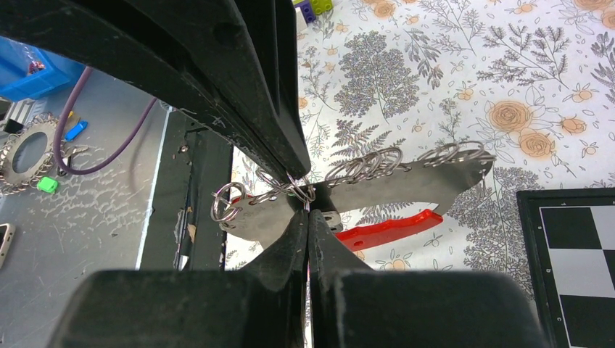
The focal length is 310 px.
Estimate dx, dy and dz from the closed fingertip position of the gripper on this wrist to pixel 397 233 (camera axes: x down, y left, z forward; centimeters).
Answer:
(1.9, -5.8, 5.9)

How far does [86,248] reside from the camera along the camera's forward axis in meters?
0.445

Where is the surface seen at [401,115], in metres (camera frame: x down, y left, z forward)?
(-0.074, -0.108, 0.373)

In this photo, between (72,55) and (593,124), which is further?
(593,124)

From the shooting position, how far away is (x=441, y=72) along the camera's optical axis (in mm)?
380

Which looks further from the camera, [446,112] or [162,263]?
[162,263]

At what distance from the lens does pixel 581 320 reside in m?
0.232

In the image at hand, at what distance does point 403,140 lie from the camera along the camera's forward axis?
359 mm

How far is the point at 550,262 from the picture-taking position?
0.253 meters

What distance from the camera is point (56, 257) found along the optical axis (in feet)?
1.497

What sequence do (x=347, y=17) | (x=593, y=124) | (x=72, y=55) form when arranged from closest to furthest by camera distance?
(x=72, y=55)
(x=593, y=124)
(x=347, y=17)

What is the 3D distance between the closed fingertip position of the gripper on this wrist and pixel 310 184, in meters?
0.017

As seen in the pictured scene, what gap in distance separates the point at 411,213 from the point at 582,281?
14.2cm

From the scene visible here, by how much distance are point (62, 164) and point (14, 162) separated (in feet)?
1.131

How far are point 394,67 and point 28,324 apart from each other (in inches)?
23.56

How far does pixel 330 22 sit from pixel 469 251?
0.378 m

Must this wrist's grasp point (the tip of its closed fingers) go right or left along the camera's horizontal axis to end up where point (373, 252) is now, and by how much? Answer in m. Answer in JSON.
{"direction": "right", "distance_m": 0.065}

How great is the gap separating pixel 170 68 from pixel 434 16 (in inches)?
16.83

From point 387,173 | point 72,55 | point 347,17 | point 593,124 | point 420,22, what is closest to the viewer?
point 72,55

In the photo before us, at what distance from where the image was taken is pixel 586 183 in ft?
0.931

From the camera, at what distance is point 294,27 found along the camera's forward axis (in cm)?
14.1

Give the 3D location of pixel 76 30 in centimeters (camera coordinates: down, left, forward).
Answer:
(-3.6, 5.7, 7.5)

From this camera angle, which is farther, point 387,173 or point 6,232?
point 6,232

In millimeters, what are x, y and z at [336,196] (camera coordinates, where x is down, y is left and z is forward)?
(10, -13, 165)

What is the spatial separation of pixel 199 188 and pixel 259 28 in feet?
1.109

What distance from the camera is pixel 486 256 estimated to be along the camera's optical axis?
0.937 ft

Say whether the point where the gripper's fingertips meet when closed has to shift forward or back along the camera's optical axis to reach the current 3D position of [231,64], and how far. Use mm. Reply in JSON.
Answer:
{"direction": "back", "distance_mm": 52}
